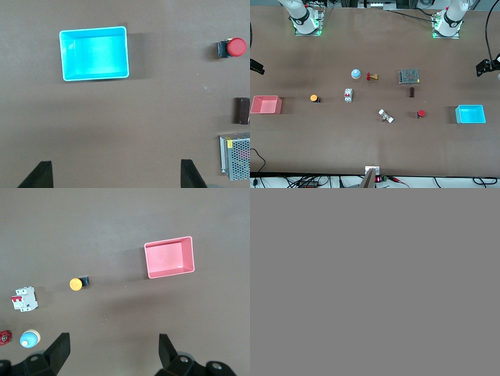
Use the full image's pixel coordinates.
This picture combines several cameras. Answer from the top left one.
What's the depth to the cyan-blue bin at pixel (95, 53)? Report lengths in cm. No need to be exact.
Close to 54 cm.
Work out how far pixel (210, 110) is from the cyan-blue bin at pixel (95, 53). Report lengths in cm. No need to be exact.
My estimate is 32 cm.
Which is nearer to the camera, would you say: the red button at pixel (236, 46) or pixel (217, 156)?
Should be the red button at pixel (236, 46).
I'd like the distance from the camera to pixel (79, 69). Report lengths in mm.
Its depth is about 546 mm.
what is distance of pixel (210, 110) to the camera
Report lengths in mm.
About 536 mm from the camera.
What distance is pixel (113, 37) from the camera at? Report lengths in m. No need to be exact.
Close to 0.53 m.
